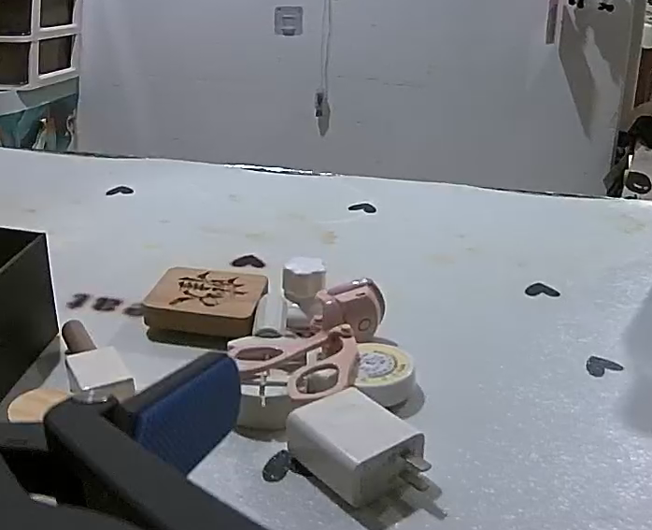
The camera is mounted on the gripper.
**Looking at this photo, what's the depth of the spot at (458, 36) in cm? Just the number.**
124.2

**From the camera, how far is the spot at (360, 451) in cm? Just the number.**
30.3

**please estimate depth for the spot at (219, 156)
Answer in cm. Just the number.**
142.1

